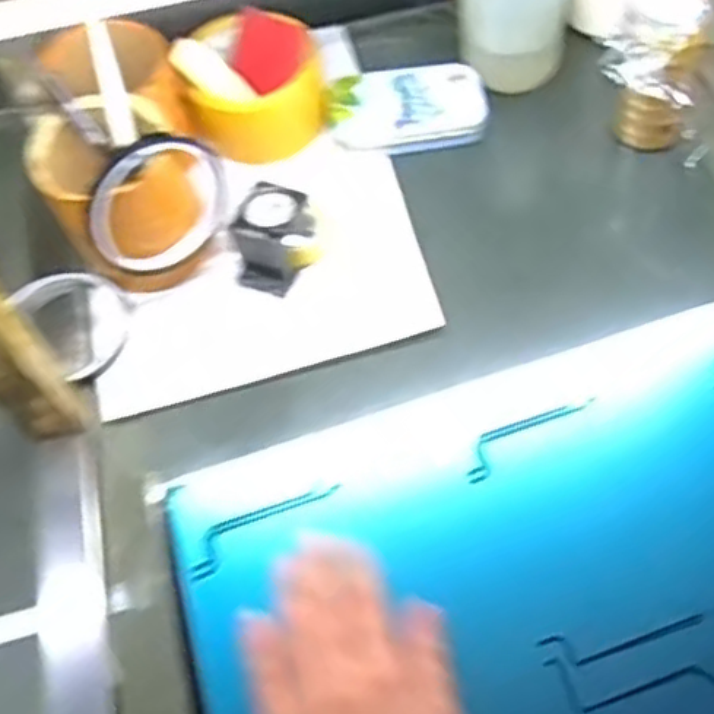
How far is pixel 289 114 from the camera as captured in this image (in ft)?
2.09

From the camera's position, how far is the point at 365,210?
625 mm

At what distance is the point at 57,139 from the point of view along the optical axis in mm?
561

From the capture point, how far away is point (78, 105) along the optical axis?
56.5 centimetres

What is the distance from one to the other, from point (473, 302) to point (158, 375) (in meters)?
0.21

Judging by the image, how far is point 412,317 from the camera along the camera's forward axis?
1.911ft

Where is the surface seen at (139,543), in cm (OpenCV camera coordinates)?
(-11.8, 10.2, 52.8)

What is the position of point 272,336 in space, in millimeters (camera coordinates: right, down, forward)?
(-53, -15, 598)

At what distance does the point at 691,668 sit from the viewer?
455 millimetres

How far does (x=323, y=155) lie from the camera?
65.3 centimetres

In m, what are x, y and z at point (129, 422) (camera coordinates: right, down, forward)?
(-0.136, 0.038, 0.576)

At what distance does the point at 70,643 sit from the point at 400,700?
18.7cm

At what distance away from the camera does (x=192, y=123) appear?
2.096ft

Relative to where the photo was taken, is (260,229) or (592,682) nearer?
(592,682)

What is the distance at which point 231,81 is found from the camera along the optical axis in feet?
2.04

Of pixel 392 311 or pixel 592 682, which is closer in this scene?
pixel 592 682

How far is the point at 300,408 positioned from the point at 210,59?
0.800 ft

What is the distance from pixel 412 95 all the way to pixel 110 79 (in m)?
0.21

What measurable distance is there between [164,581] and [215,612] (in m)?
0.04

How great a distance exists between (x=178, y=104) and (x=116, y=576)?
314 mm
